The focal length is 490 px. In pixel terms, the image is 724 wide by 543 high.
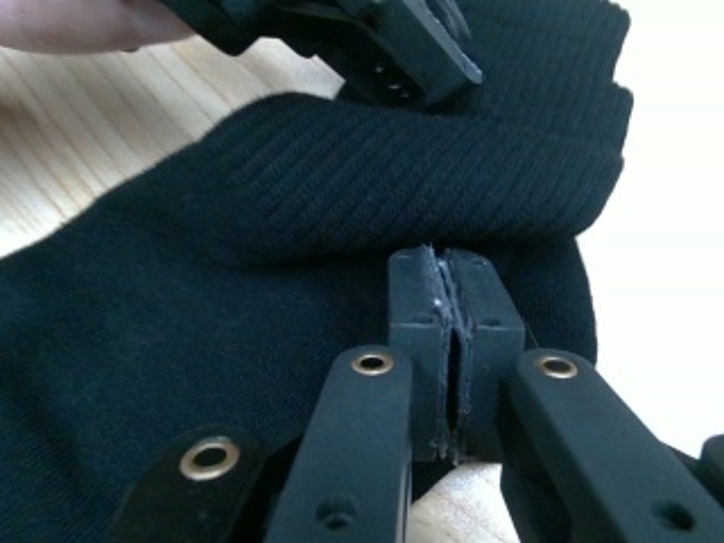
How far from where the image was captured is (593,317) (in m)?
0.11

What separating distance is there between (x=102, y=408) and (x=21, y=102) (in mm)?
103

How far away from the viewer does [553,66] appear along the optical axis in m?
0.13

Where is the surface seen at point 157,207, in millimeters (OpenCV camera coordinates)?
(-52, -16, 128)

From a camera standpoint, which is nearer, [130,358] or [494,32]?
[130,358]

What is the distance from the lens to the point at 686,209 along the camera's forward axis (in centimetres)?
13.2

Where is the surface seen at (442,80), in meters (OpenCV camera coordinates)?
(0.018, -0.043, 0.108)

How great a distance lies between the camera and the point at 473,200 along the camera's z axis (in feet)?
0.36

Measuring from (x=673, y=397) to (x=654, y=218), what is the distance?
0.05 meters

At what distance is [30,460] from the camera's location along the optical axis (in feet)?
0.34

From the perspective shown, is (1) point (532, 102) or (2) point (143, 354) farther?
(1) point (532, 102)

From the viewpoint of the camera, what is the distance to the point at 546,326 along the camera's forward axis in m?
0.10

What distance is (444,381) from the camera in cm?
8.0

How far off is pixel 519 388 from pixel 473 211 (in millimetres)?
51

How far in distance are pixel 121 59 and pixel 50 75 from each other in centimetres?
2.1

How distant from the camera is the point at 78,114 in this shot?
0.15 metres

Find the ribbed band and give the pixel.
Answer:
(415, 170)

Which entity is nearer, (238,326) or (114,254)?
(238,326)
